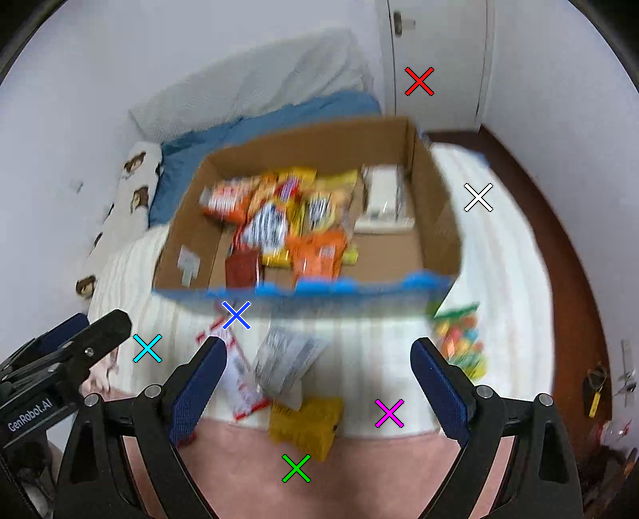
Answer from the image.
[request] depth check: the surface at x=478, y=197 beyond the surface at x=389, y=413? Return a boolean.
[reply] True
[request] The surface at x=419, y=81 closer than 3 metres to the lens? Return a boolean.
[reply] True
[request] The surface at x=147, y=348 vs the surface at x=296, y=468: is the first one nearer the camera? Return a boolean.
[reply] False
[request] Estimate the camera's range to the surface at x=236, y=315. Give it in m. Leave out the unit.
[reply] 0.32
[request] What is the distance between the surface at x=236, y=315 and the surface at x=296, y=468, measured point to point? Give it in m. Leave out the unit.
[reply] 0.22
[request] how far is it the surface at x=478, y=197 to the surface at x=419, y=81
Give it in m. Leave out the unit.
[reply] 1.58
